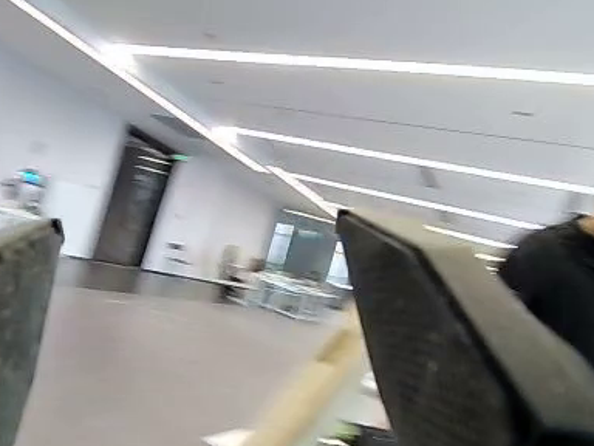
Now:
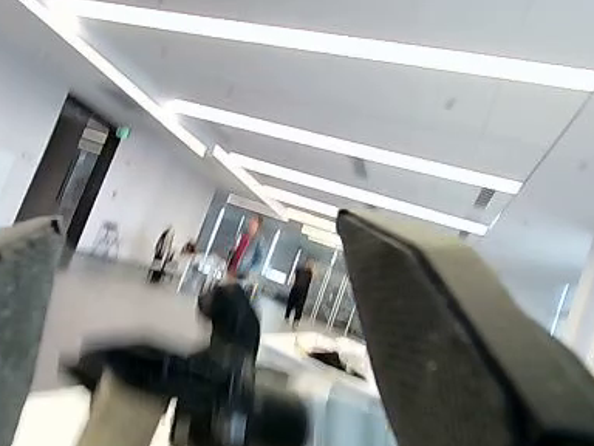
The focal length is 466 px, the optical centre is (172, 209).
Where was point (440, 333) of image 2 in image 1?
on the gripper
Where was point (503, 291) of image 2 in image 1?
on the gripper
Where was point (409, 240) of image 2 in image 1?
on the gripper
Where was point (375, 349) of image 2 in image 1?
on the gripper
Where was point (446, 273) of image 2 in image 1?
on the gripper
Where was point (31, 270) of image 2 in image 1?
on the gripper
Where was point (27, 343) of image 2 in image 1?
on the gripper
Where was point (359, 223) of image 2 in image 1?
on the gripper
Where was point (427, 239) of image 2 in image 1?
on the gripper
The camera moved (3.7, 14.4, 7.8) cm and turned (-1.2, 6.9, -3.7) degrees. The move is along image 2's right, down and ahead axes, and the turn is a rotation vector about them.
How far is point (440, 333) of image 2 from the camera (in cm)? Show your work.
In image 1: it moves with the camera, so can't triangulate
Depth by eye ≈ 6.0 cm
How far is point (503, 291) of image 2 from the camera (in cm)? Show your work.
In image 1: it moves with the camera, so can't triangulate
Depth by eye ≈ 6.1 cm
